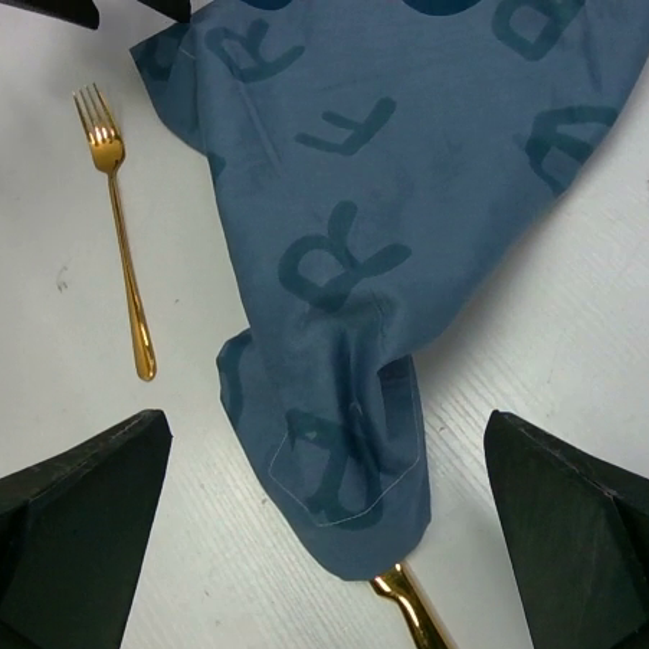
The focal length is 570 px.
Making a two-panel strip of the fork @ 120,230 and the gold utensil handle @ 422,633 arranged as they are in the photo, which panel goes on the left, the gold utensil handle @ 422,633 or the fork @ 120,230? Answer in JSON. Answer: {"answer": "the fork"}
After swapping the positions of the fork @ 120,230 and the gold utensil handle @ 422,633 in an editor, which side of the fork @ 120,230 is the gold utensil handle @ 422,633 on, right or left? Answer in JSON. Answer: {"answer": "left"}
